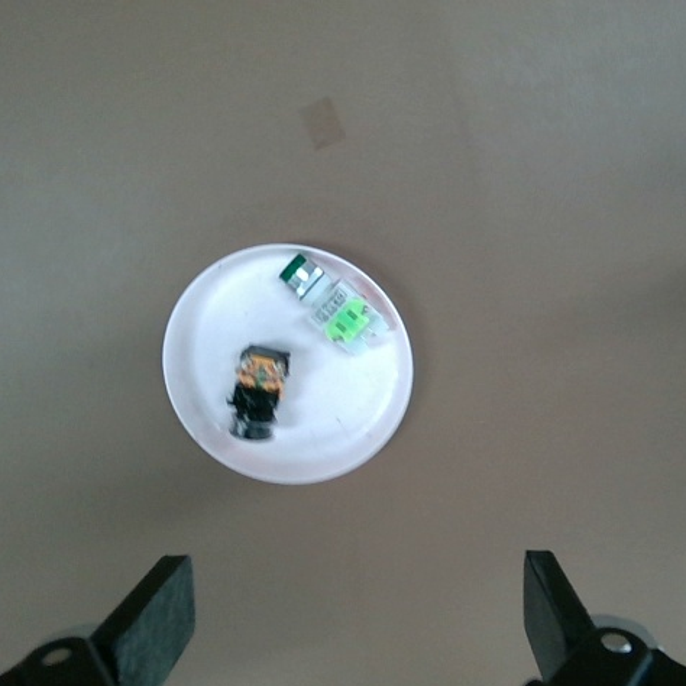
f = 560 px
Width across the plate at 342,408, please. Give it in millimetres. 186 millimetres.
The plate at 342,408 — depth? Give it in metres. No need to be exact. 0.44 metres.
